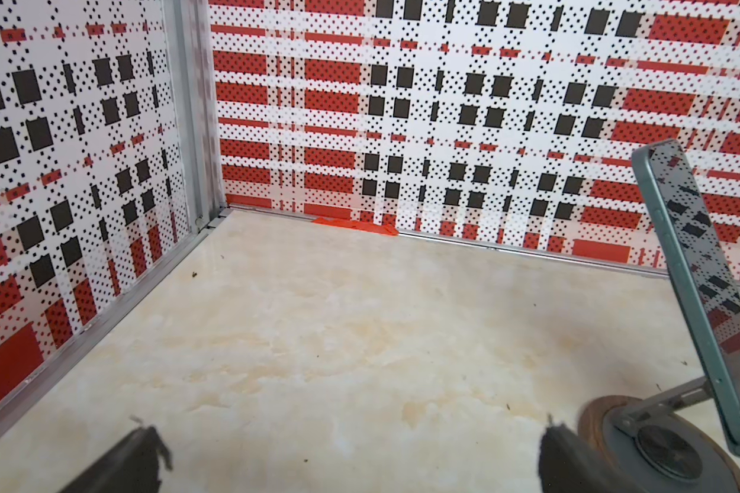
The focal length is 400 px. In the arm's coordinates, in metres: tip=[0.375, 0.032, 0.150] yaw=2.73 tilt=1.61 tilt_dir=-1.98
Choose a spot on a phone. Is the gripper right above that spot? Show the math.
Phone: at (733, 361)
Where the gripper would land: below the picture
Error right in the picture ≈ 0.196 m
Error up in the picture ≈ 0.088 m
Picture right, in the arm's axes = (cos(yaw), sin(yaw)) = (cos(2.73), sin(2.73)) = (-0.916, 0.400)
Picture up, in the arm's axes = (-sin(yaw), cos(yaw)) = (-0.400, -0.916)
Move = error right × picture right + error up × picture up = 0.196 × (-0.916, 0.400) + 0.088 × (-0.400, -0.916) = (-0.215, -0.002) m
Goal = tip + move = (0.375, 0.032) + (-0.215, -0.002) = (0.160, 0.030) m
Length of the move = √((-0.215)² + (-0.002)²) = 0.215 m
Lined up (within 0.02 m)? 0.215 ≥ 0.02, so no
